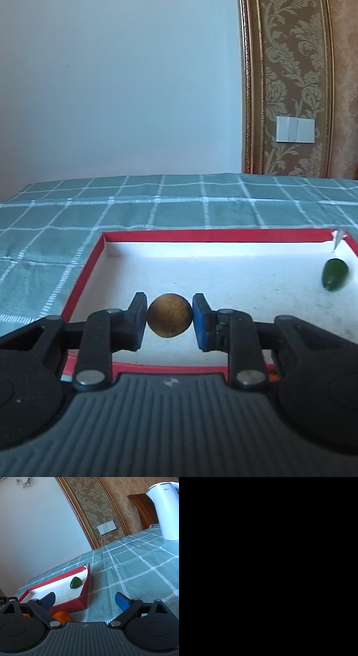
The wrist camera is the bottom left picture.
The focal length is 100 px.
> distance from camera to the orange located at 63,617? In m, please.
About 0.170 meters from the camera.
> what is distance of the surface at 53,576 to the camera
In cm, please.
Its depth is about 55.8 centimeters.
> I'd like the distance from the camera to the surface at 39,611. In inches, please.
2.6 inches from the camera.
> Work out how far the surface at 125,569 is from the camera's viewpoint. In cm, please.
It's 28.5 centimeters away.
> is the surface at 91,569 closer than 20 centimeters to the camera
no
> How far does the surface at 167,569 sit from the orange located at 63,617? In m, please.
Around 0.250 meters.
